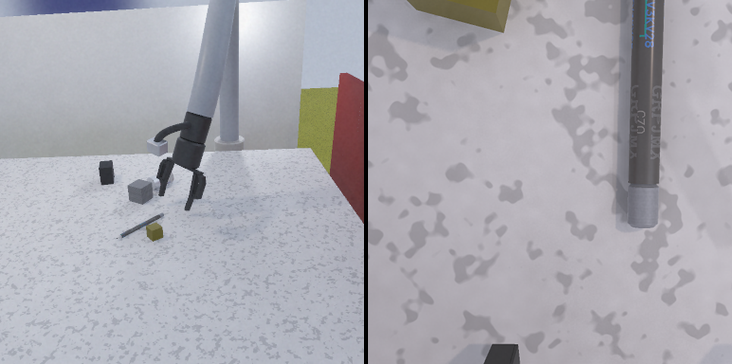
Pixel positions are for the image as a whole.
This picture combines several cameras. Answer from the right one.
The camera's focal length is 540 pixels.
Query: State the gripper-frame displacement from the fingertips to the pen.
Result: 2 mm to the left / 58 mm up / 30 mm forward.
